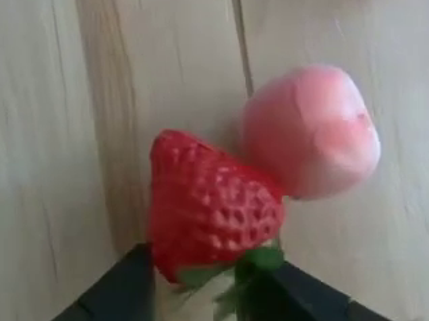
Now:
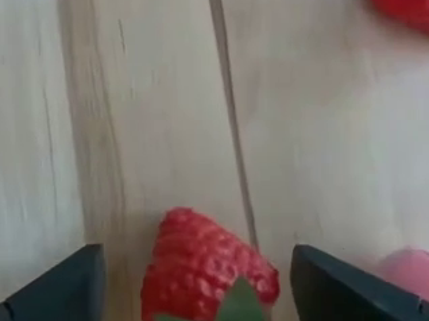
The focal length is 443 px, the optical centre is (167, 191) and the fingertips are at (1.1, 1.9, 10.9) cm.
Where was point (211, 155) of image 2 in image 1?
[219, 71]
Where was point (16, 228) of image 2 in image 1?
[28, 138]
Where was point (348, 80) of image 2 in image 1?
out of view
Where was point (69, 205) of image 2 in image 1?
[80, 116]
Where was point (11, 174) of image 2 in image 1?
[20, 84]
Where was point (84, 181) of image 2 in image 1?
[95, 91]
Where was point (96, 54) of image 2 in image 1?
out of view
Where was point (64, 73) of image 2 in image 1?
out of view
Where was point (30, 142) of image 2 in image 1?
[39, 50]
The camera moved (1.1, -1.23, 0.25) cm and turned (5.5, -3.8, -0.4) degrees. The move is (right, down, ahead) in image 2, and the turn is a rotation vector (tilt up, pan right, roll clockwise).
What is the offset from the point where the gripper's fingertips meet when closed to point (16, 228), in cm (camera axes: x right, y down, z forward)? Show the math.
Match in image 1: (28, 138)
Lens distortion: small
Without the rotation = (28, 138) rotated by (-5.5, 3.8, 0.4) degrees = (61, 181)
Shift in y = 181 − 228 = -47 px
Pixels from centre = 181 − 191 = -10 px
Depth = (focal length × move down − pixels from centre × move ahead) / shift = (443 × (-1.23) − (-10) × 0.25) / (-47) = (-544.89 − (-2.5)) / (-47) = -542.39 / (-47) = 11.5 cm
Right of the camera = (x − centre x) × depth / focal length = (16 − 167) × 11.5 / 443 = -3.9 cm
Down from the camera = (y − centre y) × depth / focal length = (228 − 191) × 11.5 / 443 = 1.0 cm
Offset = (right, down, depth) − fingertips = (-3.9, 1.0, 11.5) − (1.1, 1.9, 10.9) = (-5.0, -0.9, 0.6) cm
If I closed now, would that point be between the fingertips? maybe
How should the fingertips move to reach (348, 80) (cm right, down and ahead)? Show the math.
Match in image 1: out of view, so can't triangulate
Depth by eye ≈ 12.8 cm
Right of the camera = (x − centre x) × depth / focal length = (348 − 167) × 12.8 / 443 = 5.2 cm
Down from the camera = (y − centre y) × depth / focal length = (80 − 191) × 12.8 / 443 = -3.2 cm
Offset = (right, down, depth) − fingertips = (5.2, -3.2, 12.8) − (1.1, 1.9, 10.9) = (4.1, -5.1, 1.9) cm
If I closed now, would that point be between the fingertips? no
